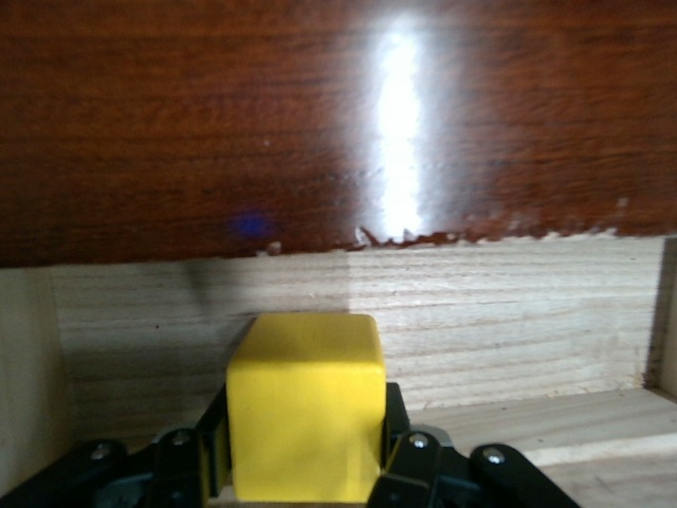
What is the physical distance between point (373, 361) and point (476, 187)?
6.2 centimetres

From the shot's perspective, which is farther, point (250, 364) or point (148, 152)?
point (250, 364)

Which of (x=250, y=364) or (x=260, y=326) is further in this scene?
(x=260, y=326)

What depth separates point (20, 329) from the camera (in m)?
0.150

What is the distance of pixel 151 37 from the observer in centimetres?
8.5

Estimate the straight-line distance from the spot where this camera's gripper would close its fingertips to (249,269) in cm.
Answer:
6.4

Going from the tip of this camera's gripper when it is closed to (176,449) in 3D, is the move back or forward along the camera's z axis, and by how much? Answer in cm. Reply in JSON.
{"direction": "back", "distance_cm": 5.3}

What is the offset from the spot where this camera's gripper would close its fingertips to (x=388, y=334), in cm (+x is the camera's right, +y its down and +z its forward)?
(3.4, -2.2, 3.4)

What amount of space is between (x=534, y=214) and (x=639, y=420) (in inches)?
6.49

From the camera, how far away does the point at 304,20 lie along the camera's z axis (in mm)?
90

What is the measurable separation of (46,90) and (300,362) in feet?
0.309

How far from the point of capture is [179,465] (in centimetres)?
10.4

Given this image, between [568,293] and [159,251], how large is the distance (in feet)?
0.650

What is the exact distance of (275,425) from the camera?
129 mm

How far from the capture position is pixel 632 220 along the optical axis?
109 mm

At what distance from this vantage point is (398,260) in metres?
0.192

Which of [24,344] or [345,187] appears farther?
[24,344]

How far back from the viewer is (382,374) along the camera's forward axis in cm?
12.8

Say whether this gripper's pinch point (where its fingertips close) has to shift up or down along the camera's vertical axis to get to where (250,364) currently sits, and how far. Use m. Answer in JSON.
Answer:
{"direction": "up", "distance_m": 0.026}

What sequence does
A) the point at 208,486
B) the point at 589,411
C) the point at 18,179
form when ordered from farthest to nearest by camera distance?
the point at 589,411, the point at 208,486, the point at 18,179

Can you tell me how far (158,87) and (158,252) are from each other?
0.036 m

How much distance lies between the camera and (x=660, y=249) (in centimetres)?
21.3

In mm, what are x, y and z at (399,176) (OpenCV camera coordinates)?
(14, -19, 97)

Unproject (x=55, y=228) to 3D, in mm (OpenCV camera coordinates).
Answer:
(-62, -6, 88)

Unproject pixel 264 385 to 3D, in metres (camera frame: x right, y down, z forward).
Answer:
(-0.024, 0.040, 0.126)

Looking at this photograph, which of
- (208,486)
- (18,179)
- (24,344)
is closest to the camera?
(18,179)

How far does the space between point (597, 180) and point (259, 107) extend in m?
0.087
